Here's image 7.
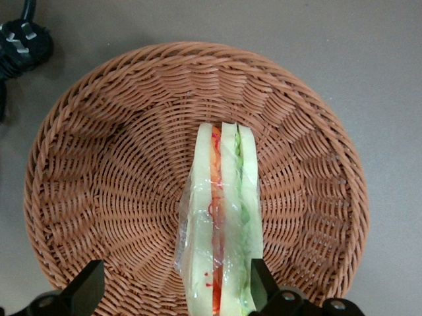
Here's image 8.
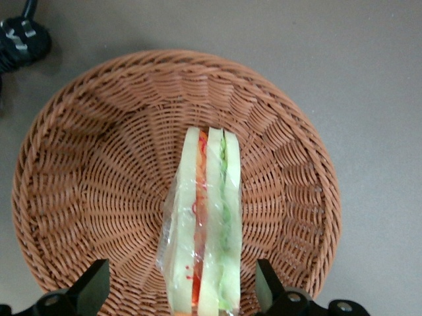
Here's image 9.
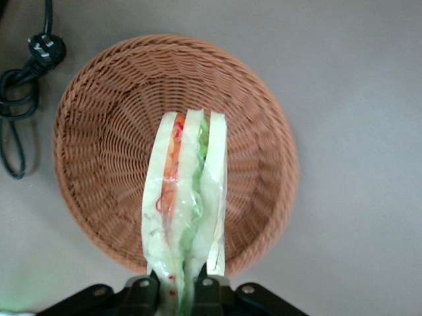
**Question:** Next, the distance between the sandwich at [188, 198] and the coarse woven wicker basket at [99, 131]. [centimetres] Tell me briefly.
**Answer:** 25.7 cm

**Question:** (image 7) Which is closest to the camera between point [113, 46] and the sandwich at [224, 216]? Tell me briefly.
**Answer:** the sandwich at [224, 216]

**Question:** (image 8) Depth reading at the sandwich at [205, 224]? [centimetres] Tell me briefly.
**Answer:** 18.0 cm, roughly.

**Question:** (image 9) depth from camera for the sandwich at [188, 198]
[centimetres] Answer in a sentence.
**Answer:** Its depth is about 12.8 cm.

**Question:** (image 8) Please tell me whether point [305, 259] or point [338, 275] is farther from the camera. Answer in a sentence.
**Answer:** I'd go with point [338, 275].

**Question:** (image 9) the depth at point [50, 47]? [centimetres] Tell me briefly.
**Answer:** 31.2 cm.

